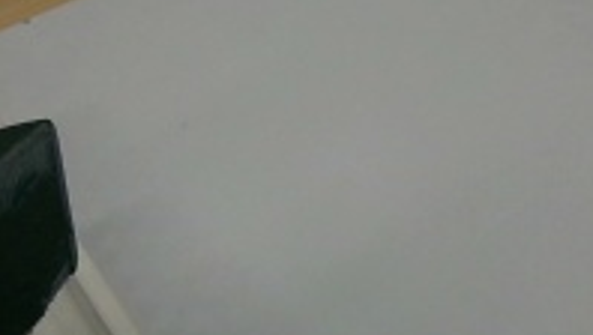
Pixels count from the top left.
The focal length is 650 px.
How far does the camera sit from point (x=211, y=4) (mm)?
The depth is 379 mm.

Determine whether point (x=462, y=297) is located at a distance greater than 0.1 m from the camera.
Yes.

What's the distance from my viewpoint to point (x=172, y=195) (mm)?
Around 292 mm.

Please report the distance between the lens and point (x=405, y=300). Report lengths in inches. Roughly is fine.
Looks like 10 in.

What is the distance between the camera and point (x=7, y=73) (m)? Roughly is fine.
Around 0.35 m.

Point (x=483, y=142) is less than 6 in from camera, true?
No.

